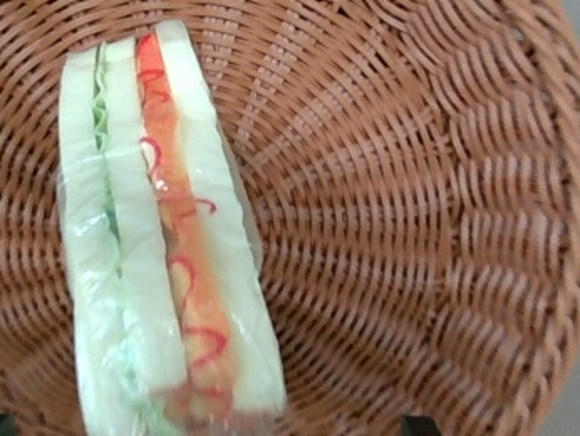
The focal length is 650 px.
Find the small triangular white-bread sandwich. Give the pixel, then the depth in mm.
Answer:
(166,262), 168 mm

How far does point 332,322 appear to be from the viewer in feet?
0.887

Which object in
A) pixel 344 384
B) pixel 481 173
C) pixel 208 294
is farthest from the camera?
pixel 344 384

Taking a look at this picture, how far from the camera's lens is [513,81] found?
0.750 feet

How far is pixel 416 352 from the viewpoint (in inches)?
10.89

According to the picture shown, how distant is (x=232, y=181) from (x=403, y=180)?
0.095 meters

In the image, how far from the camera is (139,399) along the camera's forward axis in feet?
0.501

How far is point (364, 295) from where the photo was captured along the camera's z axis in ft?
0.886

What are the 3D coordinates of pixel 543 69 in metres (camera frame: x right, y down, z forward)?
(0.083, -0.048, 0.215)

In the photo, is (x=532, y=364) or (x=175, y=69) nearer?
(x=175, y=69)

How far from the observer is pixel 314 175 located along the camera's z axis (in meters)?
0.260

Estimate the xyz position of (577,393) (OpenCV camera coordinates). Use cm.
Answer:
(12.9, 7.9, 29.8)

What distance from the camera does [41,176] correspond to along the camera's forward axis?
25.1 cm

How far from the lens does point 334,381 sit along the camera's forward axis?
0.278m

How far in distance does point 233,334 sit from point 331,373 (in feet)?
0.413

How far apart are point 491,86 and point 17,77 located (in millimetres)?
177

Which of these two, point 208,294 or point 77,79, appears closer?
point 208,294

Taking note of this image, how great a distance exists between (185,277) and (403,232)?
0.408ft
